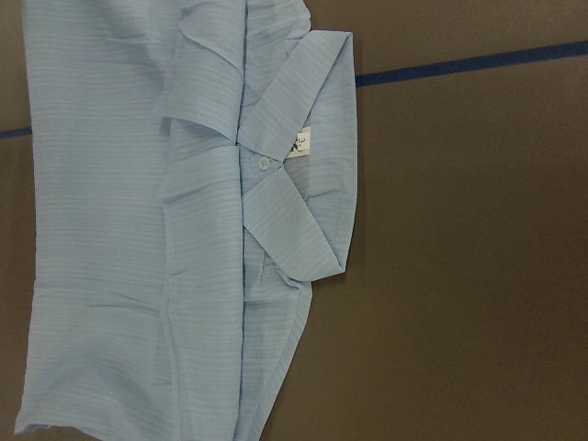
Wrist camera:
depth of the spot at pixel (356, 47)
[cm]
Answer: The depth is 35.4 centimeters.
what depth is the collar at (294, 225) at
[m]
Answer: Looks like 0.354 meters.
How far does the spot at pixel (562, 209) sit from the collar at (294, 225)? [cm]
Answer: 19.3 centimeters or so.
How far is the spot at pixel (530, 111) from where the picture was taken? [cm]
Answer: I'd estimate 29.6 centimeters.
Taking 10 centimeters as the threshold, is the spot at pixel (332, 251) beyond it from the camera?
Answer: Yes
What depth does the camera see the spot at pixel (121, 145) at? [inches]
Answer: Somewhere near 17.6 inches.
